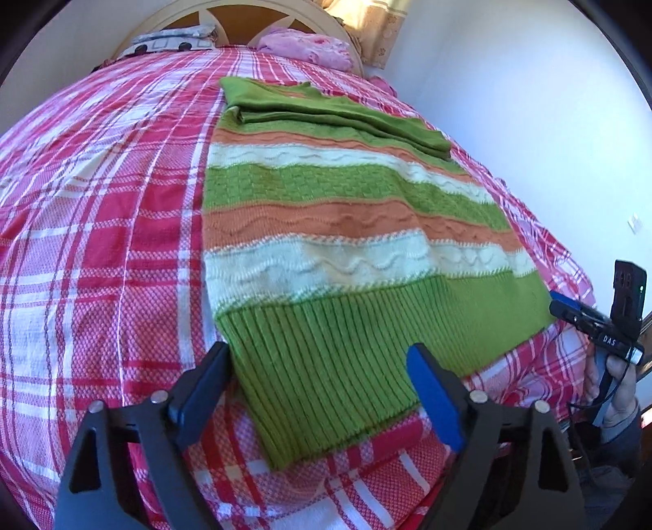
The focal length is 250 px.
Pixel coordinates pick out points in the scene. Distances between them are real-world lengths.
Query: Determine the distance from point [435, 177] to point [134, 437].
Result: 32.0 cm
Query: Depth reading at point [331, 208]?
Result: 15.8 cm
Query: How much distance separates the camera from point [134, 437]?
Result: 5.1 cm
Query: Tell me which of point [435, 177] and point [478, 258] is more distant from the lens.
Result: point [435, 177]
